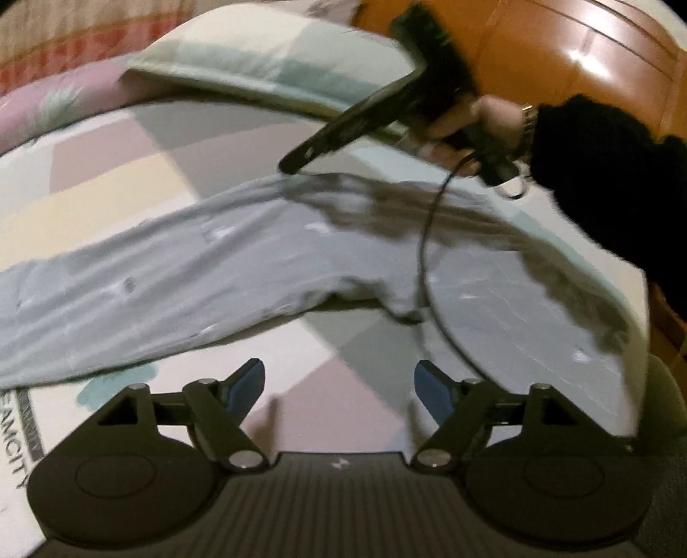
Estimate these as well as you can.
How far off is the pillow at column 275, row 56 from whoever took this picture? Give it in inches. 17.9 inches
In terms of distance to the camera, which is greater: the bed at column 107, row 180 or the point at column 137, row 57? the point at column 137, row 57
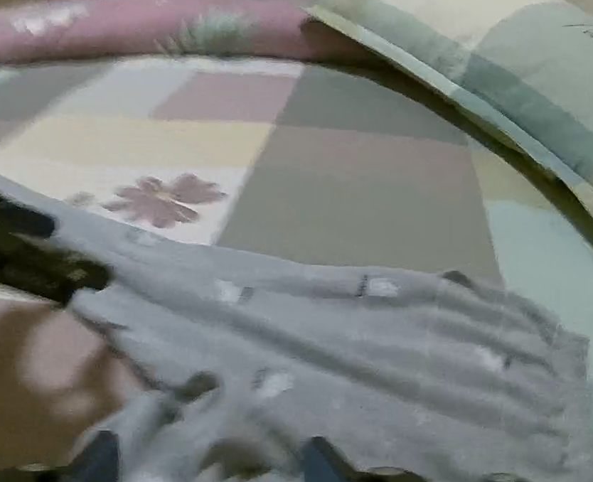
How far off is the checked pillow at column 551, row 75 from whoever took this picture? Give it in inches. 21.6 inches
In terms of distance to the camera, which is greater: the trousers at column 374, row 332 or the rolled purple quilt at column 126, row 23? the rolled purple quilt
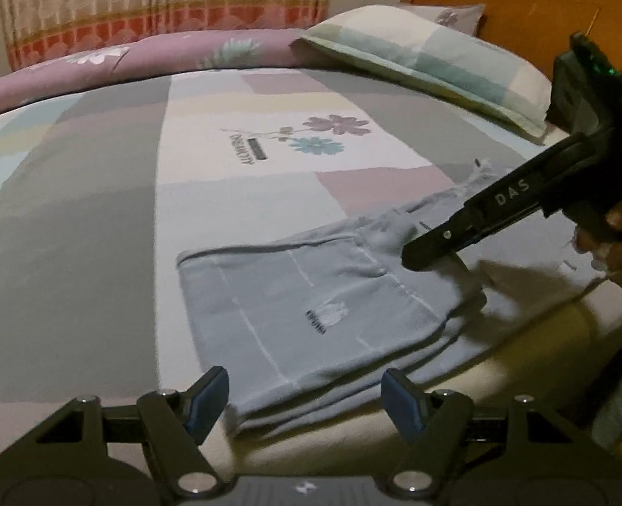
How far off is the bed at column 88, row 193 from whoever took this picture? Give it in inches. 13.7 inches
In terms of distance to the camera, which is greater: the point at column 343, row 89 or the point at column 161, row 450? the point at column 343, row 89
